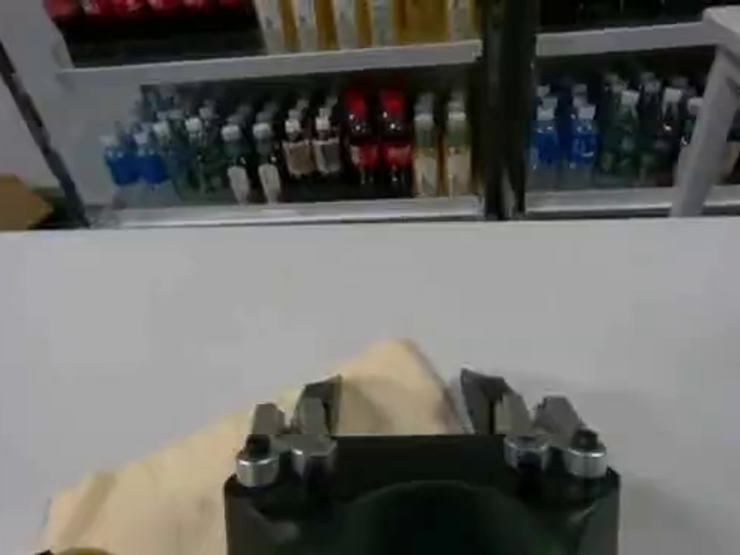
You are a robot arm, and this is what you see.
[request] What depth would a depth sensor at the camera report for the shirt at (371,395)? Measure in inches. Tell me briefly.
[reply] Looks like 9.1 in.
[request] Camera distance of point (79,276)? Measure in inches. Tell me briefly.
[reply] 13.2 in from the camera.
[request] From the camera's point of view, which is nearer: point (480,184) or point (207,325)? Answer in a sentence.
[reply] It's point (207,325).
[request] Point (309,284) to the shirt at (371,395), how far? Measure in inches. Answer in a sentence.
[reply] I get 3.8 in.
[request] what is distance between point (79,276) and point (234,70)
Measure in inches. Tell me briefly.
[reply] Looks like 31.5 in.
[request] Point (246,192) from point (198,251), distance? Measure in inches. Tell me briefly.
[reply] roughly 34.5 in
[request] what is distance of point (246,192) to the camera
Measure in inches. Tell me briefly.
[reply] 46.6 in.
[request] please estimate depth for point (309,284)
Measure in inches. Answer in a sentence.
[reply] I'd estimate 11.9 in.
